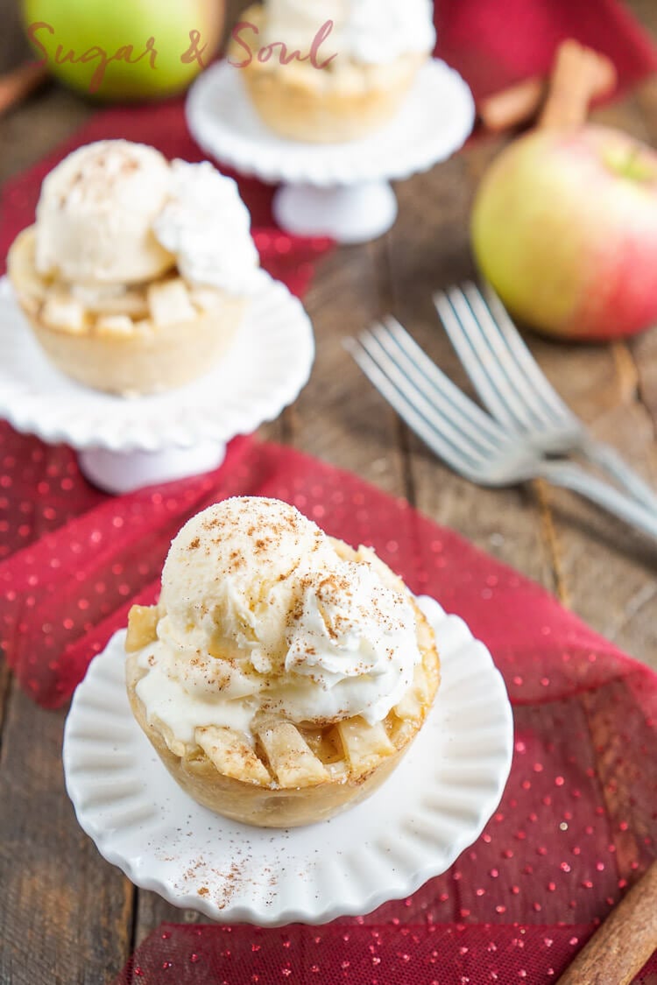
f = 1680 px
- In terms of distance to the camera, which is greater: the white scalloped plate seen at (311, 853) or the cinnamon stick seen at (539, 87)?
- the cinnamon stick
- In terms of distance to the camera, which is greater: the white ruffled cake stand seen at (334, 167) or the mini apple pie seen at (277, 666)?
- the white ruffled cake stand
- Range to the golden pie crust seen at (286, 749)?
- about 41.4 cm
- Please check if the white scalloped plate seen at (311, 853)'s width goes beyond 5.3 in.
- no
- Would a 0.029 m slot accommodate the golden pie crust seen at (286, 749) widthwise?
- no
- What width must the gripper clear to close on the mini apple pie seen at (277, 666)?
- about 8.1 cm
